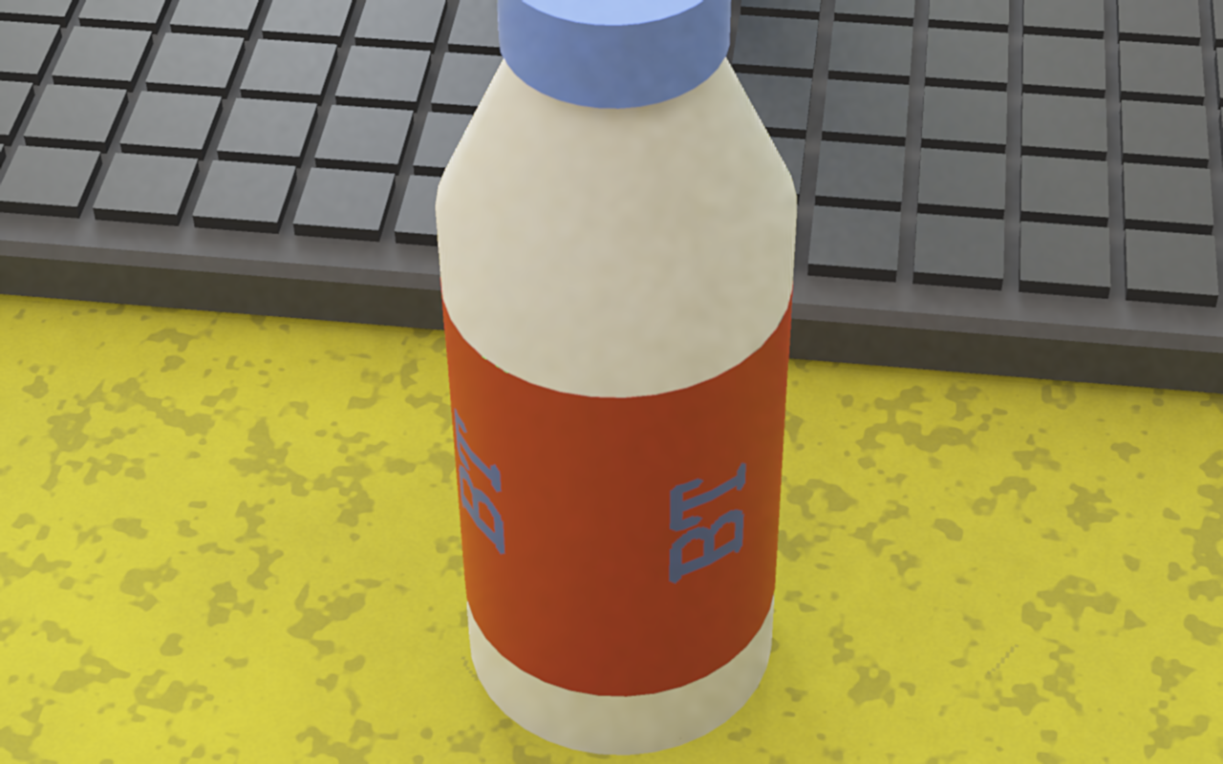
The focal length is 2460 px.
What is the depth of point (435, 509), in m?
0.425
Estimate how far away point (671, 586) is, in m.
0.361
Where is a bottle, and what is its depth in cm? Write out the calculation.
Pixel: (617, 371)
Endpoints: (448, 377), (786, 377)
Apparent size = 786 - 448 = 338 px
True size ≈ 4.8 cm
Distance from the camera = focal length × true size / apparent size = 2460 × 4.8 / 338 = 34.9 cm
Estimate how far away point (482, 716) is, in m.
0.394
